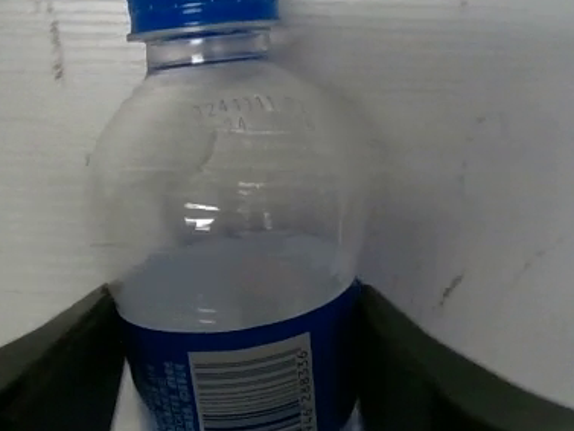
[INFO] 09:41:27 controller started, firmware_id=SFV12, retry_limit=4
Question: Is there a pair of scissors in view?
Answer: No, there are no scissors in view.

Question: How far into the scene is pixel (408, 189), counting from the camera?
Answer: 163 mm

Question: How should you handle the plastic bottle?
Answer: Grip it gently around the body so that the thin plastic doesn't get crushed.

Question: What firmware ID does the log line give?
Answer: SFV12

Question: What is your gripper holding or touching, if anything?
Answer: It seems to be gripping a plastic bottle.

